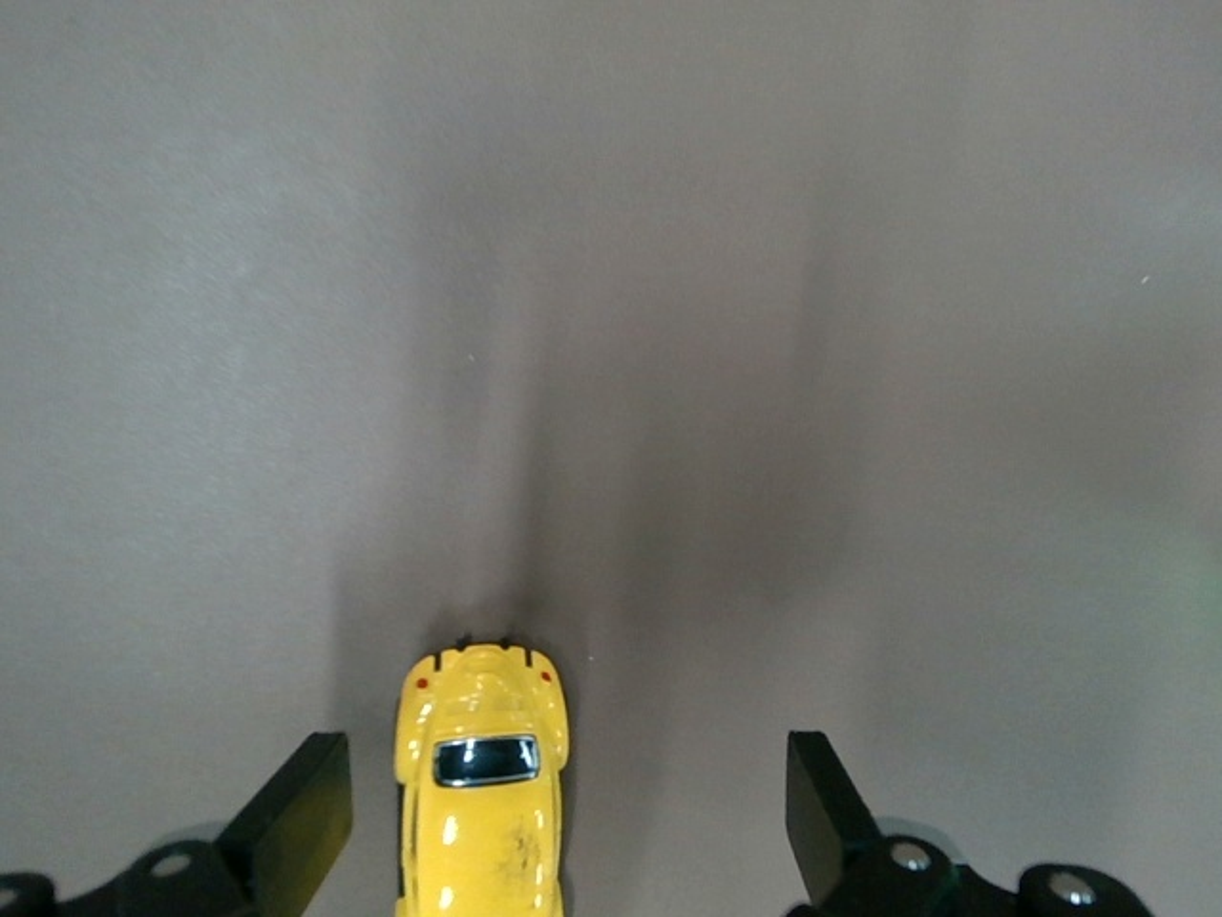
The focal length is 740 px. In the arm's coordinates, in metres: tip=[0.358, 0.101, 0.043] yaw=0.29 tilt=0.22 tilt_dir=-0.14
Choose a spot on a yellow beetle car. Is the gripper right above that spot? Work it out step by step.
Yellow beetle car: at (482, 730)
Spot straight below the gripper: (549, 665)
Error right in the picture ≈ -0.019 m
Error up in the picture ≈ -0.008 m
Picture right, in the arm's axes = (cos(yaw), sin(yaw)) = (cos(0.29), sin(0.29)) = (0.958, 0.286)
Picture up, in the arm's axes = (-sin(yaw), cos(yaw)) = (-0.286, 0.958)
Move = error right × picture right + error up × picture up = -0.019 × (0.958, 0.286) + (-0.008) × (-0.286, 0.958) = (-0.016, -0.013) m
Target = tip + move = (0.358, 0.101) + (-0.016, -0.013) = (0.342, 0.088) m
Distance to move = √((-0.016)² + (-0.013)²) = 0.021 m
Lined up (within 0.02 m)? 0.021 ≥ 0.02, so no
